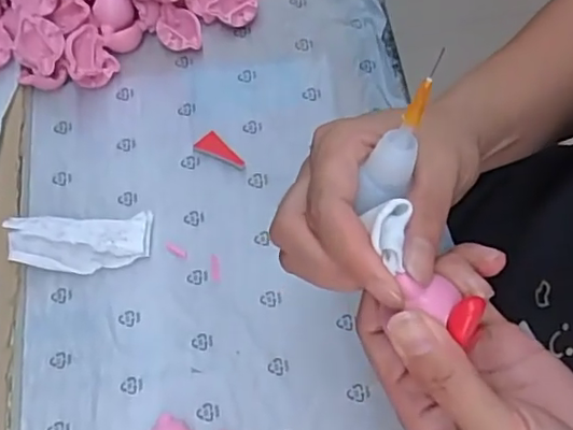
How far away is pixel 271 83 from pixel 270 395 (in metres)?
0.202

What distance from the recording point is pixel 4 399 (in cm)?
34.4

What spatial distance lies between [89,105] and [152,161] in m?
0.064

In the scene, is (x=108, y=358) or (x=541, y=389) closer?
(x=541, y=389)

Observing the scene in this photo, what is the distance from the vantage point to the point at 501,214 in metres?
0.346

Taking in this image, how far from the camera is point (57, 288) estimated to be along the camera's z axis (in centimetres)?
38.0

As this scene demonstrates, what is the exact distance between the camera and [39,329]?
37.2 centimetres

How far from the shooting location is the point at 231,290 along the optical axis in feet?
1.216

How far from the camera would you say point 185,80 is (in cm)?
42.5

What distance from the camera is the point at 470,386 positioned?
20.5cm

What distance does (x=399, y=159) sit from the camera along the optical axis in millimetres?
222

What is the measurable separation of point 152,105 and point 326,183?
0.759 ft

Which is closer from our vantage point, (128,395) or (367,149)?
(367,149)

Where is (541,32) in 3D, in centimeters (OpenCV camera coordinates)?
(13.7, -9.8, 33.9)

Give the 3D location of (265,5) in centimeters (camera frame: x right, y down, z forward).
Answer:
(-1.5, -14.8, 44.2)

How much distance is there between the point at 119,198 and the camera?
0.400 m

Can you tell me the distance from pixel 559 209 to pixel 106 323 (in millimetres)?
256

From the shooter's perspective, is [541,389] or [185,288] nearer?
[541,389]

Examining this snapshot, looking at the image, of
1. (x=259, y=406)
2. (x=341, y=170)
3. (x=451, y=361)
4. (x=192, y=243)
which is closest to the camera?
(x=451, y=361)

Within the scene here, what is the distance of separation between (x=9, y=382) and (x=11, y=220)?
0.093m

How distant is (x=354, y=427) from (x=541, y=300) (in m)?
0.116

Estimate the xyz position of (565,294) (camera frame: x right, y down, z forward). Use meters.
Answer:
(0.130, 0.037, 0.295)

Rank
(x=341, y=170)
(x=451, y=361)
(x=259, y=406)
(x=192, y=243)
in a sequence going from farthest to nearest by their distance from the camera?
(x=192, y=243)
(x=259, y=406)
(x=341, y=170)
(x=451, y=361)
